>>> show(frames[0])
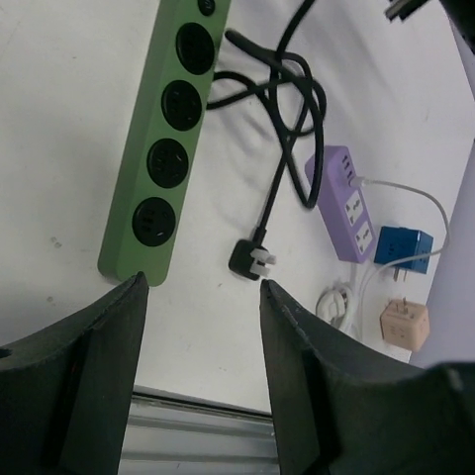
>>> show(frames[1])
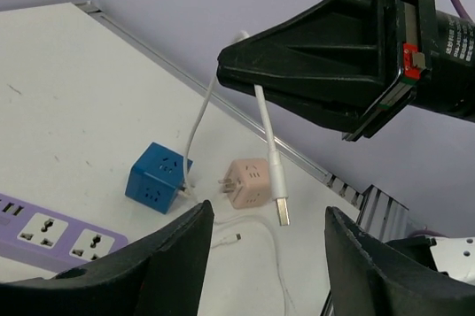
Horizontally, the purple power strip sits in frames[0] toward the right.
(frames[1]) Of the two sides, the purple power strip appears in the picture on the left.
